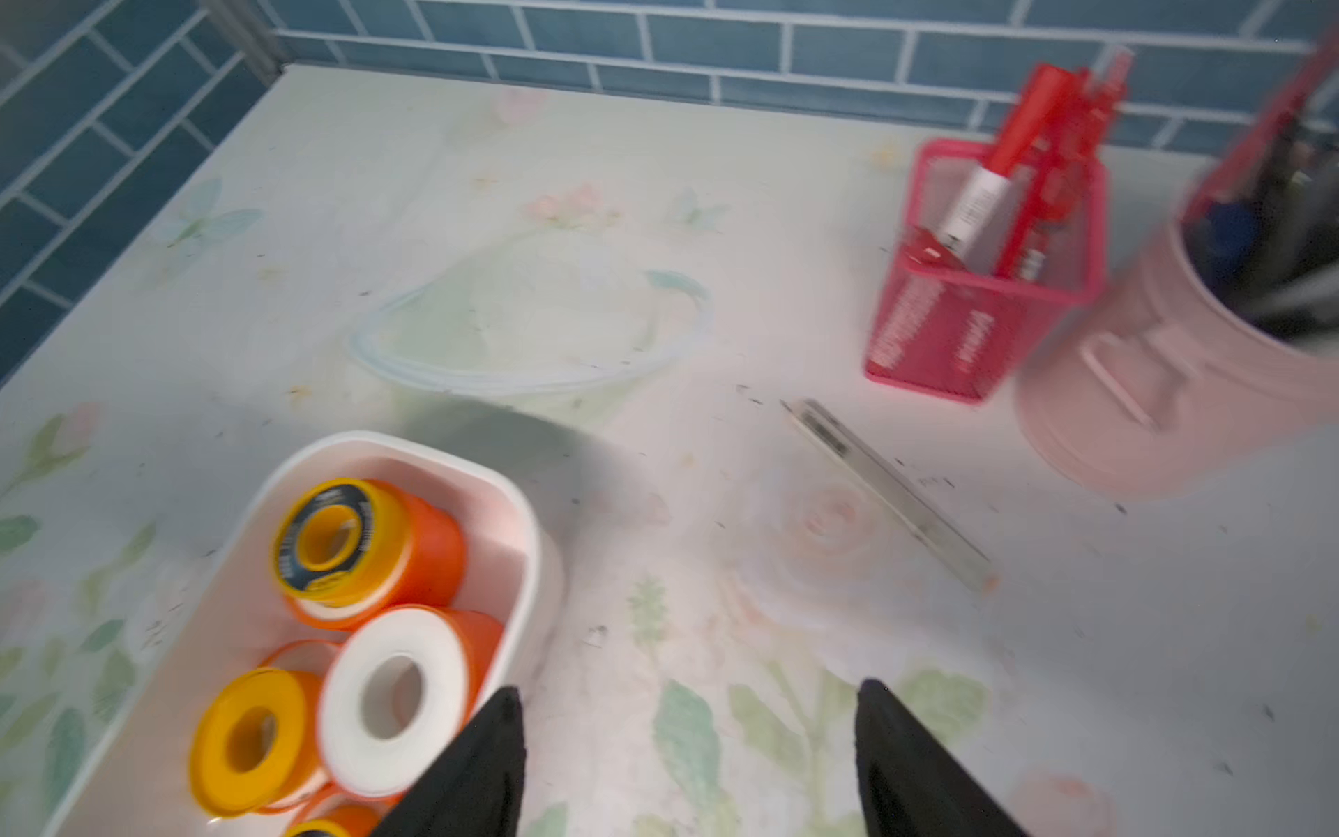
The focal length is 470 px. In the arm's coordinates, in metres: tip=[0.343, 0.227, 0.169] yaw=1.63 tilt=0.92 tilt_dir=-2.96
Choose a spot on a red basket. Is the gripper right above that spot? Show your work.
Red basket: at (959, 323)
Where the gripper would land: (727, 686)
Gap right in the image ~ 0.126 m
Gap up in the image ~ 0.154 m
Image right, in the arm's axes = (cos(yaw), sin(yaw)) = (cos(1.63), sin(1.63)) = (-0.059, 0.998)
Image up, in the arm's axes = (-sin(yaw), cos(yaw)) = (-0.998, -0.059)
Move = gap right * image right + gap up * image up = 0.126 * (-0.059, 0.998) + 0.154 * (-0.998, -0.059) = (-0.161, 0.117) m
New position = tip + move = (0.343, 0.227) + (-0.161, 0.117) = (0.182, 0.344) m
Distance to move = sqrt((-0.161)**2 + 0.117**2) = 0.199 m
Lined up (within 0.02 m)? 0.199 >= 0.02, so no
